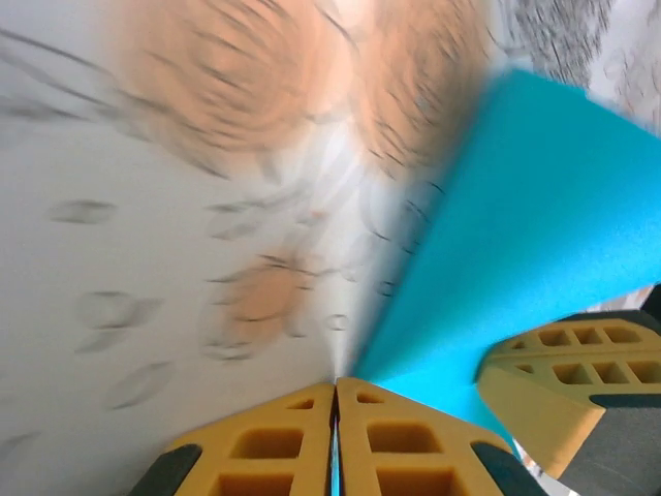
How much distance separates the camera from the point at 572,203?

80mm

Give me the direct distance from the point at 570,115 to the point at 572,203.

18mm

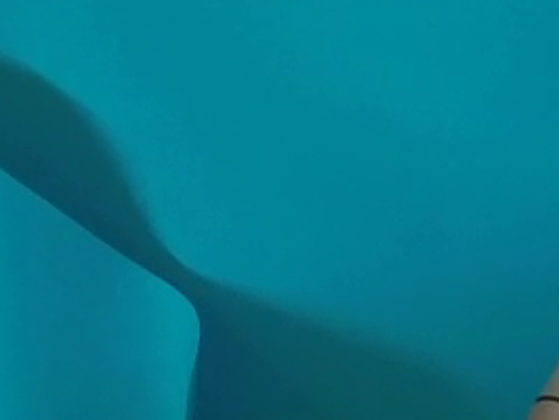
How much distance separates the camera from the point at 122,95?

110mm

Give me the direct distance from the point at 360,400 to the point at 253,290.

18mm

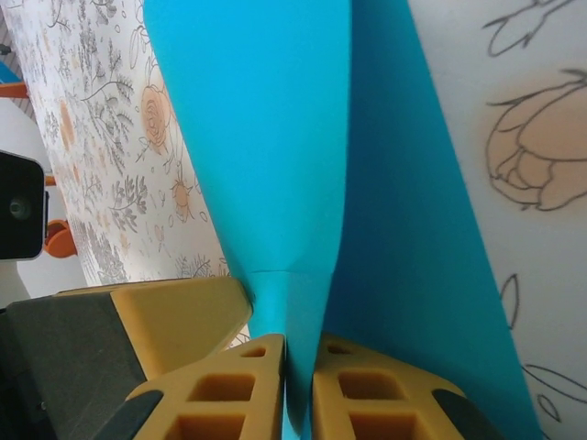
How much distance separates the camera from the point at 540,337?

58mm

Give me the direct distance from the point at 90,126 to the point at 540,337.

289mm

